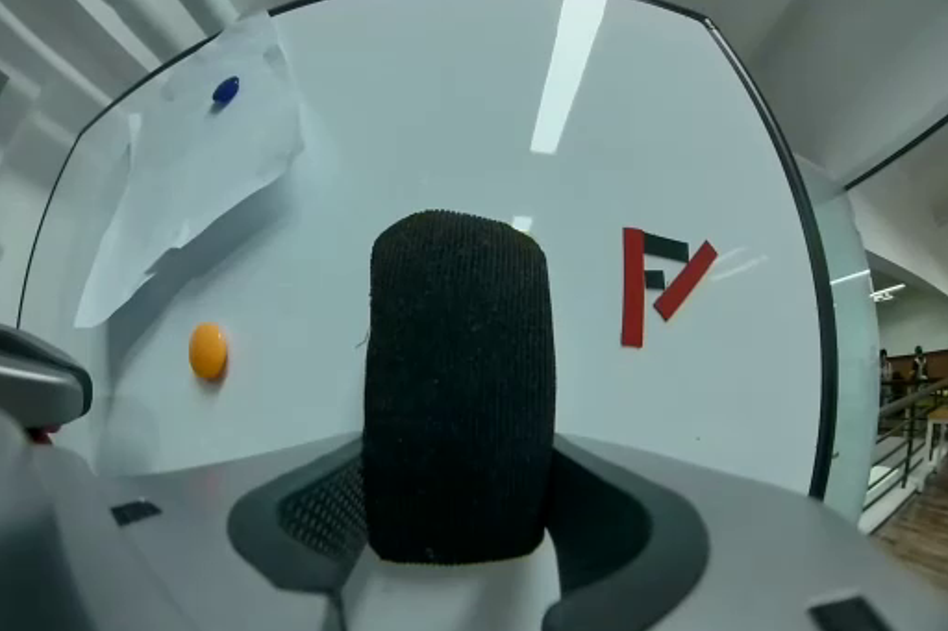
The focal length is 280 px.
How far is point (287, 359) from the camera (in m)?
0.12
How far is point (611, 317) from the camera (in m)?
0.11
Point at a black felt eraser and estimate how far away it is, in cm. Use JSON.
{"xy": [458, 448], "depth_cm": 7.9}
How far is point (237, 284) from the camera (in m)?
0.13
